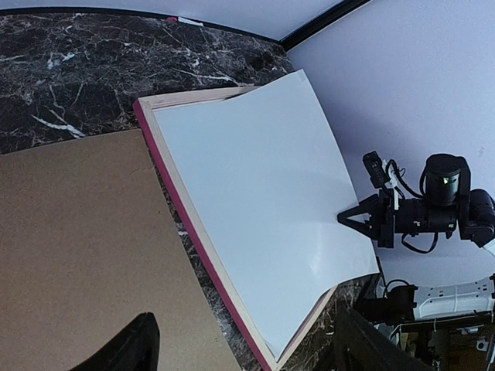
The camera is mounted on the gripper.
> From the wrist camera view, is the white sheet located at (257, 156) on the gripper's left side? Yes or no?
No.
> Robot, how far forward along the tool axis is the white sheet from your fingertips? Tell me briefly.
Estimated 37.0 centimeters.
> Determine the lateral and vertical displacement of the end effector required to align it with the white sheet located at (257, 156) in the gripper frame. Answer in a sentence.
It's 2.3 centimeters right and 4.9 centimeters down.
